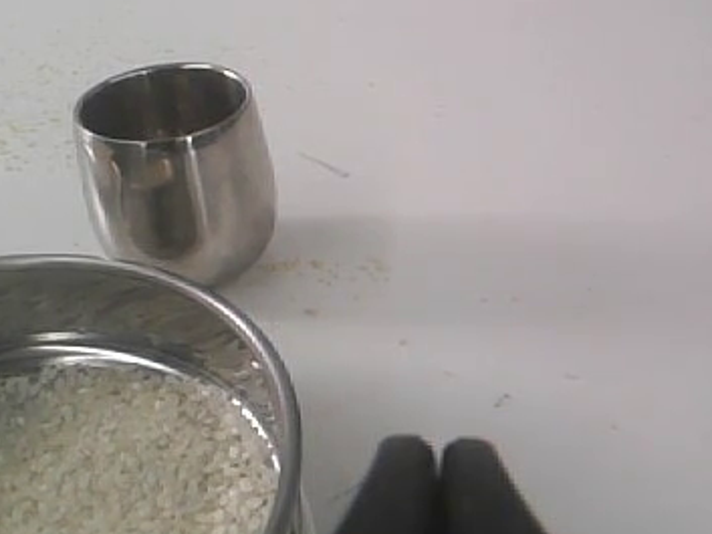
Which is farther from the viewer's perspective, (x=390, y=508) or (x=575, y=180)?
(x=575, y=180)

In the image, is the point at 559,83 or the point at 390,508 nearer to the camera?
the point at 390,508

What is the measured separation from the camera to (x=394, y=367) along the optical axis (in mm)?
365

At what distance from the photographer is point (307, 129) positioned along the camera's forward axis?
513 millimetres

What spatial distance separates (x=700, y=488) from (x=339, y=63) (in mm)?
343

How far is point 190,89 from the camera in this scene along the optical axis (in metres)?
0.415

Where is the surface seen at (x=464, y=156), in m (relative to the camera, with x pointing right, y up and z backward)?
(0.053, 0.054, -0.479)

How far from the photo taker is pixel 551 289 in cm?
39.4

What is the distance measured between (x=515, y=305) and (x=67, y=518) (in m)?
0.178

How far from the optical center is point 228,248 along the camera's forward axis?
39.3 centimetres

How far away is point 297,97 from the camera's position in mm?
542

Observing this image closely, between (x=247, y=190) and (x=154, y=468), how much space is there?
0.385ft

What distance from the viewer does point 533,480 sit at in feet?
1.045

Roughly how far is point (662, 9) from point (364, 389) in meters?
0.363

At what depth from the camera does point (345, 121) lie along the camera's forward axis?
51.6cm

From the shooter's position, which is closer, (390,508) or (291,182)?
(390,508)

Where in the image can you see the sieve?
(261, 361)

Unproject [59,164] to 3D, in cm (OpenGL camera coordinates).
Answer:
(-14.6, 5.1, -50.3)
